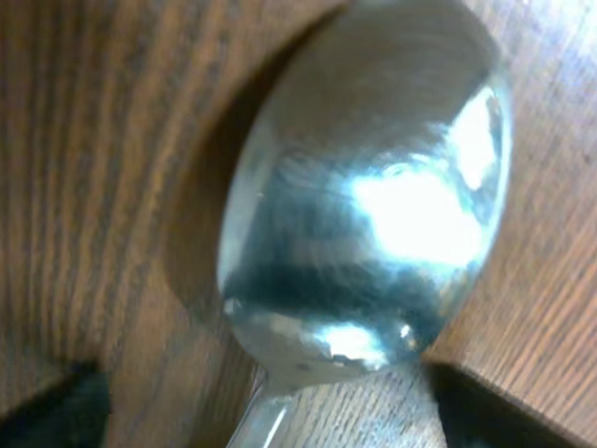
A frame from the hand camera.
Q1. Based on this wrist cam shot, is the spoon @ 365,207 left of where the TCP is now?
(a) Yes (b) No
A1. b

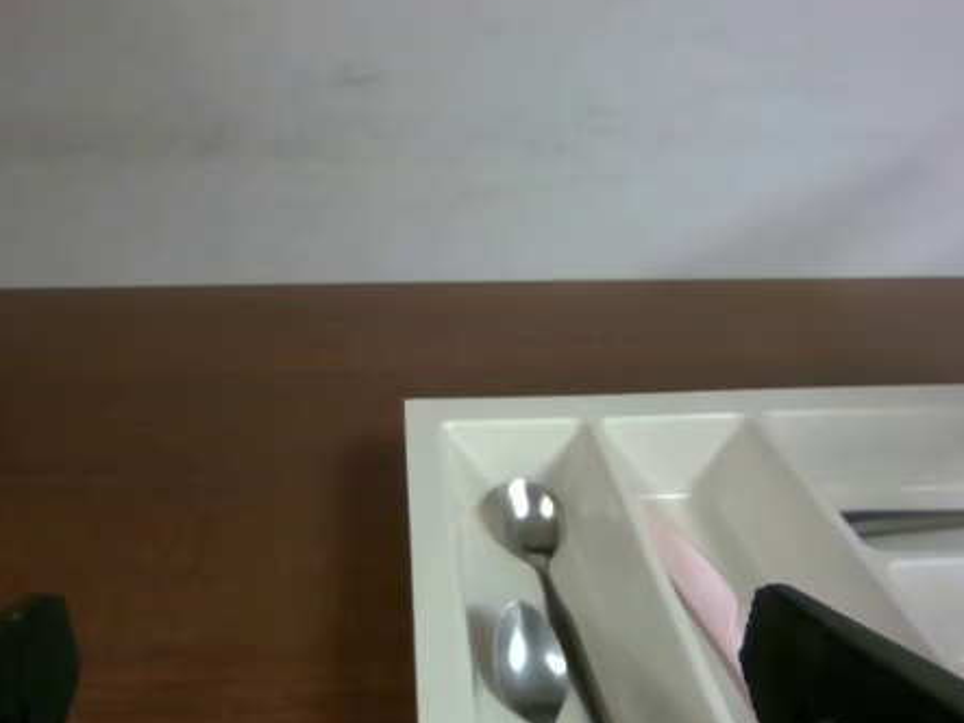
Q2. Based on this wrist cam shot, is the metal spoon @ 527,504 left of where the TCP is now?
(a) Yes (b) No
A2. b

